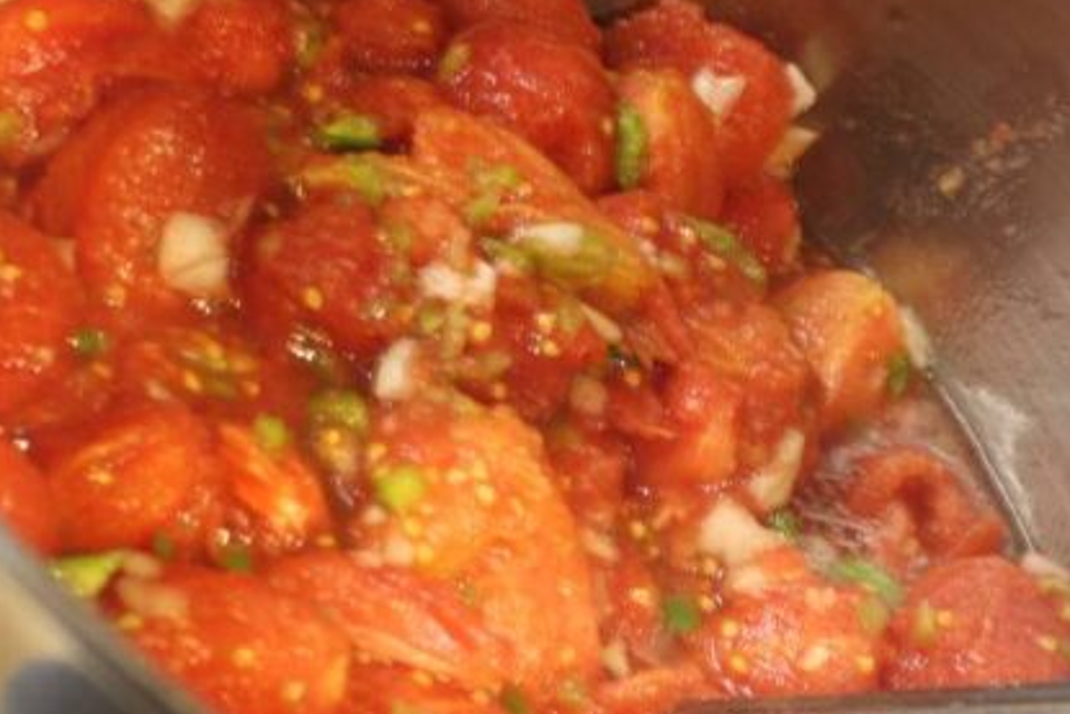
(1) What is the distance between the camera and the diced white onion at <733, 534> in cm? Format: JSON
Solution: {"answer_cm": 47.1}
(2) Quick one: depth of the green pepper piece at <728, 248> in cm? Format: JSON
Solution: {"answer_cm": 49.7}
(3) Need depth of the surface at <1017, 367> from the camera. [cm] Format: JSON
Solution: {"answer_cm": 52.4}
(4) how far is the diced white onion at <733, 534> from the green pepper piece at <728, 248> in real life
[cm] Format: JSON
Solution: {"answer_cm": 5.7}
(5) Camera distance of the surface at <1019, 117> in cm? Format: JSON
Solution: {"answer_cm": 51.2}
(6) what depth is the surface at <934, 511> at
[cm] Format: JSON
Solution: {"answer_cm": 50.1}
